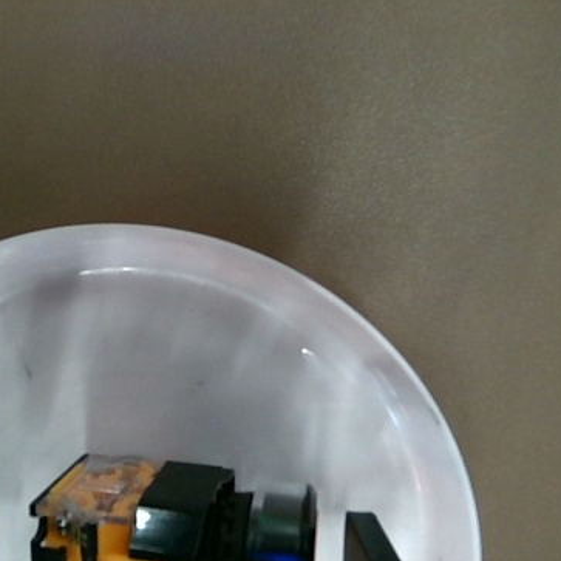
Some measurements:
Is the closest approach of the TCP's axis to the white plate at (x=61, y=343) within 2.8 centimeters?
Nope

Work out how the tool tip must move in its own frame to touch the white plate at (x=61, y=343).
3.1 centimeters to the left, then 5.0 centimeters up, then 0.6 centimeters forward

